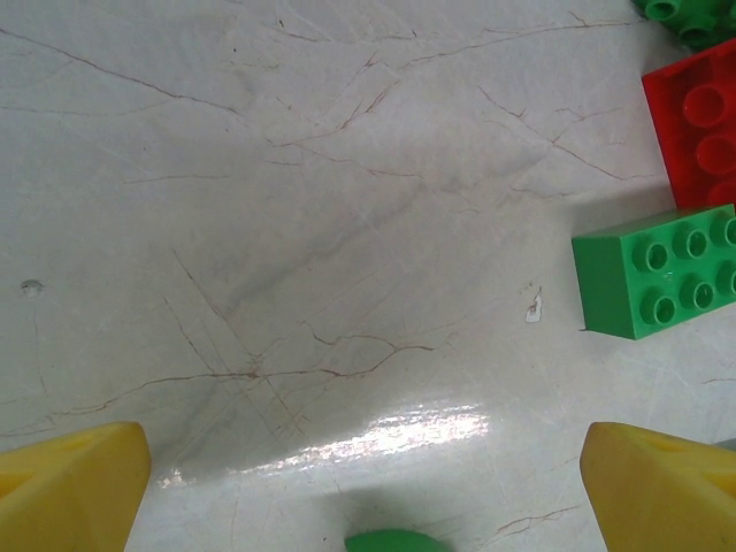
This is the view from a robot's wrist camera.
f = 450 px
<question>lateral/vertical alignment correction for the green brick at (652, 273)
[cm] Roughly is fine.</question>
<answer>right by 8; up by 2</answer>
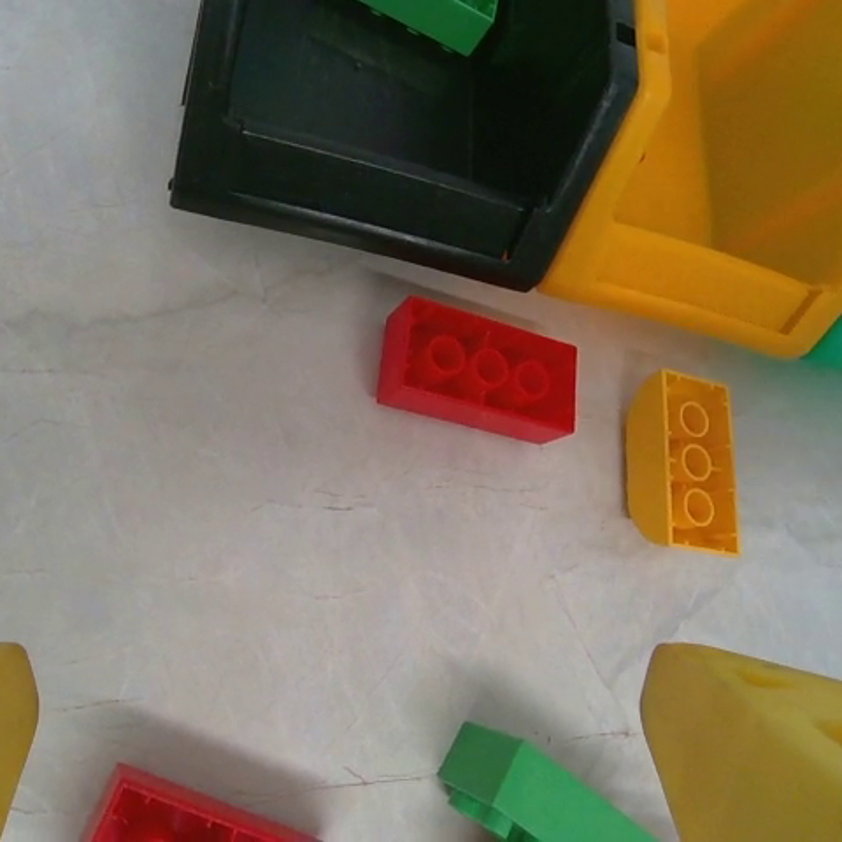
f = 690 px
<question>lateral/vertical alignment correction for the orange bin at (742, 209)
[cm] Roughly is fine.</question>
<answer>right by 17; up by 3</answer>
